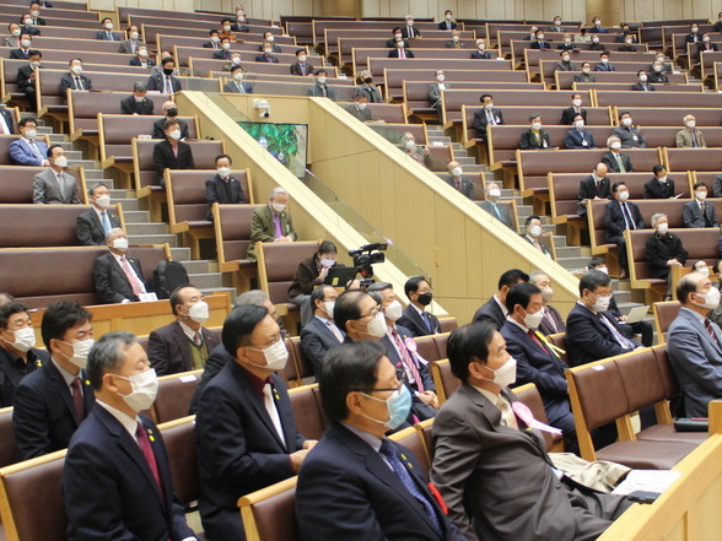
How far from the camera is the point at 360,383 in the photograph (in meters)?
2.03

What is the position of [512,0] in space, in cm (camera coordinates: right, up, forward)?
(341, 606, 2047)

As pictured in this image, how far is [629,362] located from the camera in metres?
4.02

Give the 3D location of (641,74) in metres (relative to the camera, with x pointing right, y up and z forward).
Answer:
(4.38, 3.06, 14.18)

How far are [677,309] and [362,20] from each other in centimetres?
1281

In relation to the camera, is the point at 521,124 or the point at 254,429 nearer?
the point at 254,429

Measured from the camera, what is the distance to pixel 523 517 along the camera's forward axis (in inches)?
93.8

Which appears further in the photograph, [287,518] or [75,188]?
[75,188]

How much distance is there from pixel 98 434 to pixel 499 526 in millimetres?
1074

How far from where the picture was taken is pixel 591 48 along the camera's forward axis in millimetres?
16648

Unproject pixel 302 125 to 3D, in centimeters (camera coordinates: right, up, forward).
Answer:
(-65, 161, 1013)

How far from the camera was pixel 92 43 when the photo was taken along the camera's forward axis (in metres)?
12.2

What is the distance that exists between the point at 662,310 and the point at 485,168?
441cm

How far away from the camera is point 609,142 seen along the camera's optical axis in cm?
1034

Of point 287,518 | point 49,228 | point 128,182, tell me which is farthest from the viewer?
point 128,182

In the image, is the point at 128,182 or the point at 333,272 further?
the point at 128,182

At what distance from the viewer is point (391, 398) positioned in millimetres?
2064

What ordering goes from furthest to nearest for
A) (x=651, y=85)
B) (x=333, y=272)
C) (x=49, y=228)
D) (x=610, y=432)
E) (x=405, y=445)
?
(x=651, y=85) → (x=49, y=228) → (x=333, y=272) → (x=610, y=432) → (x=405, y=445)

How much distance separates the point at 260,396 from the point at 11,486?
2.53 feet

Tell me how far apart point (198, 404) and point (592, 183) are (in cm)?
769

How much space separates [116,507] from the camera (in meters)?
2.19

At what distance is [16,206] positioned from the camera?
658 centimetres

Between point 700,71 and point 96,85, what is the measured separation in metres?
11.1
